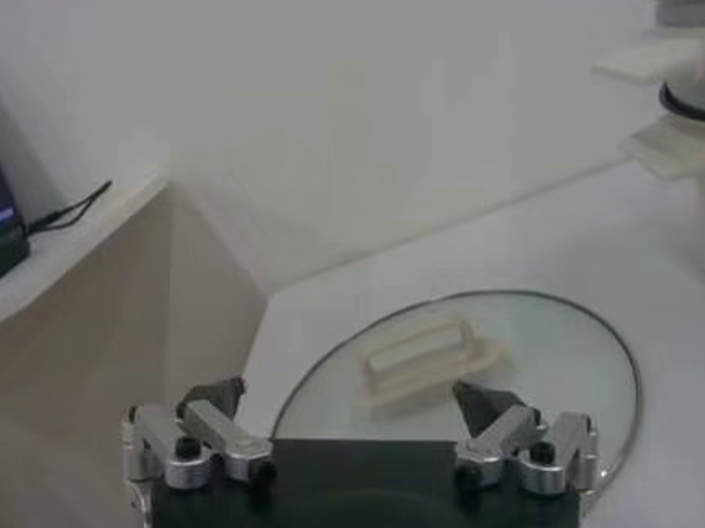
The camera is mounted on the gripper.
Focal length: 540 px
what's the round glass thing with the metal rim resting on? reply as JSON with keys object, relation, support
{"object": "round glass lid", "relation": "on", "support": "white surface"}
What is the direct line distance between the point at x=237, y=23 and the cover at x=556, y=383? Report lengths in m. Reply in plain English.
Around 0.50 m, point to point.
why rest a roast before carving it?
So the juices stay in the meat.
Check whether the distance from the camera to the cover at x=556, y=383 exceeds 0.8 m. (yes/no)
No
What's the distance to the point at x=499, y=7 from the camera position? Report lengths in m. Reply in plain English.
0.58 m or so.
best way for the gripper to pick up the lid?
Close the fingers across the raised bar of its handle and lift slowly, keeping the glass level.
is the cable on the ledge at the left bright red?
No, it's black.
